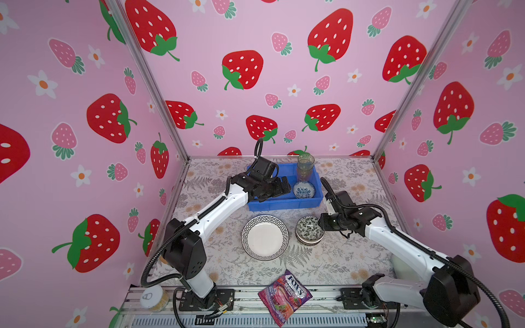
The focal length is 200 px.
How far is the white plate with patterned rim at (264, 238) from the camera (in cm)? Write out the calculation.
Physical span ~ 20.3 cm
Edge pixels: (248, 254), (281, 221)
Span in pixels = sqrt((281 - 248)**2 + (254 - 221)**2) = 47 px
Depth = focal length * physical span / span in pixels = 200 * 20.3 / 47 = 86.4 cm
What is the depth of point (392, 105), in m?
1.02
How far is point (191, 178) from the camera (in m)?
1.15
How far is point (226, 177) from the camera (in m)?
1.15
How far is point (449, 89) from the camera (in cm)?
76.7
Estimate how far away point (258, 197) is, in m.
0.80
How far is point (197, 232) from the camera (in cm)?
45.3
